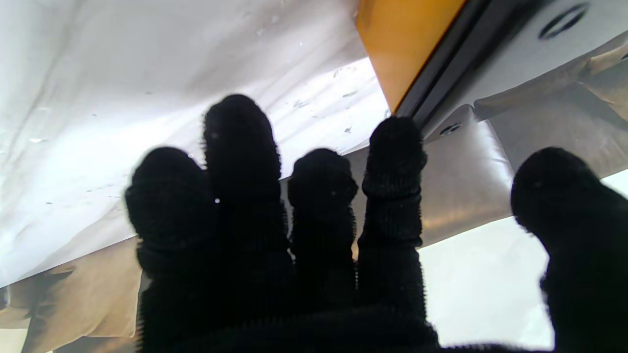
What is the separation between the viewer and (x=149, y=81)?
141 mm

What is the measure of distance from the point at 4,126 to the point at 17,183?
0.246 feet

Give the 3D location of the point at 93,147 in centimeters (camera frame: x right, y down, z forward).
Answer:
(-14.4, -2.0, 17.5)

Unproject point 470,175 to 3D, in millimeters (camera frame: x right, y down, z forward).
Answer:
(259, -4, 438)

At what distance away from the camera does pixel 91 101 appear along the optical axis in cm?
13.8

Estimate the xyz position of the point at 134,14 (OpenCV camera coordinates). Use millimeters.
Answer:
(-71, -65, 105)

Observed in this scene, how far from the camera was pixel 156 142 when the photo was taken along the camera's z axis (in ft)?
0.65

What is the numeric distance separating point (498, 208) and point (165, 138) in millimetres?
474

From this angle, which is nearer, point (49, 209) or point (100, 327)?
point (49, 209)

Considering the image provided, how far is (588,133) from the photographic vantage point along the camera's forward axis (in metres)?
0.46

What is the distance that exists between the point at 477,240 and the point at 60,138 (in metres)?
0.50

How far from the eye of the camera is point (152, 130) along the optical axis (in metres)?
0.18

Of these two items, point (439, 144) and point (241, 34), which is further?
point (439, 144)

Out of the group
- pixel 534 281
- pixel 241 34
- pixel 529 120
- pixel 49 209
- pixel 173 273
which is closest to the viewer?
pixel 173 273

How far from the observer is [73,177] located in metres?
0.20

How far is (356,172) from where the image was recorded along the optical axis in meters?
0.45

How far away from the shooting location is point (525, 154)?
44.7cm

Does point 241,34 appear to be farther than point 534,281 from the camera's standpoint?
No

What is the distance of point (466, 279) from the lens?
40.3 centimetres

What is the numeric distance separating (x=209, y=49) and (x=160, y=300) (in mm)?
118

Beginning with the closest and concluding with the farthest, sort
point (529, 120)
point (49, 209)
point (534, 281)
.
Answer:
point (49, 209)
point (534, 281)
point (529, 120)

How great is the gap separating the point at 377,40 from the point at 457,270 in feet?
1.28
